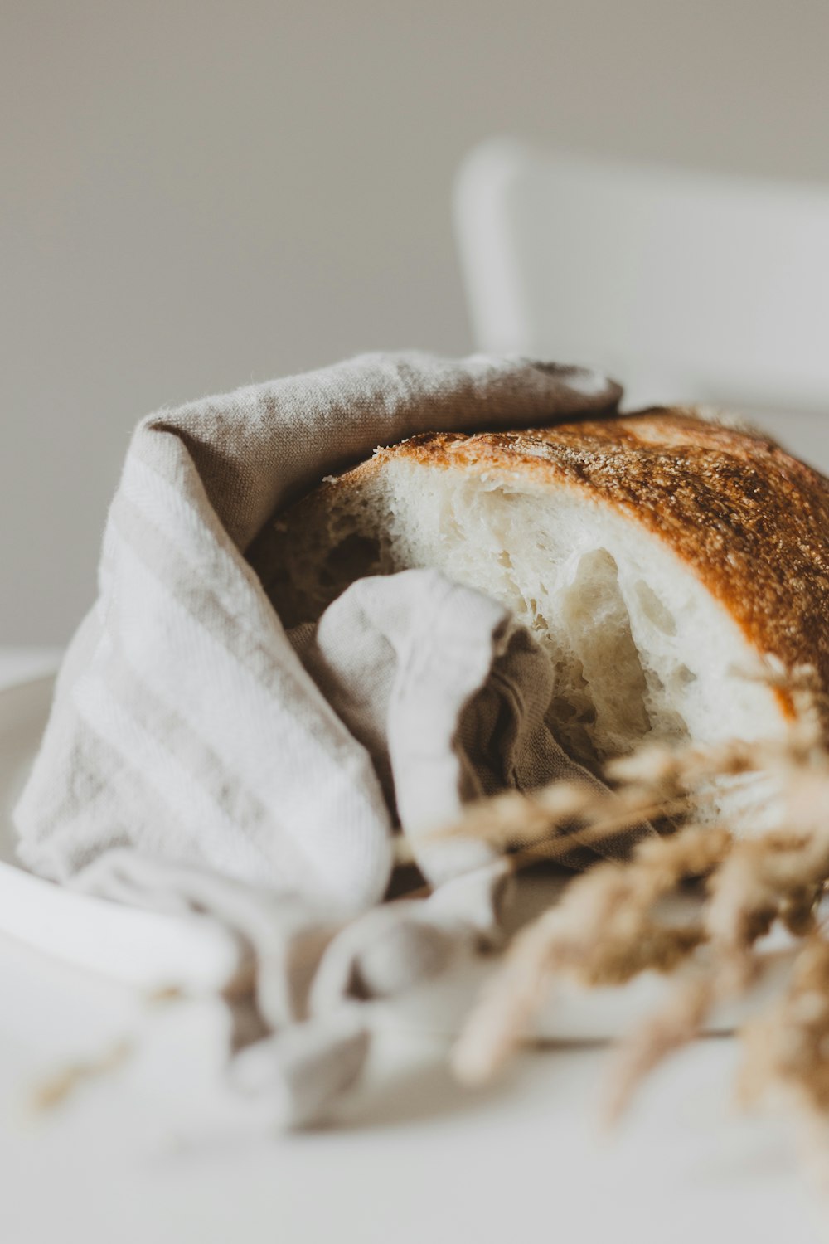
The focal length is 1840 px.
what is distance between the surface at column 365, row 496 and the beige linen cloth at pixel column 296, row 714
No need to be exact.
Looks like 11cm.
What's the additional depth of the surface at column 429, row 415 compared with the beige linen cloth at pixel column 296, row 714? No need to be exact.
By about 11cm.
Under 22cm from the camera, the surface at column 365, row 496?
No
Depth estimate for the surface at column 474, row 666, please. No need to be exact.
It's about 43cm away.
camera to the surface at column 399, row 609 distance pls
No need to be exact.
Around 46cm.
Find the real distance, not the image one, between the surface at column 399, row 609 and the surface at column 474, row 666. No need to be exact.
It's about 4cm.
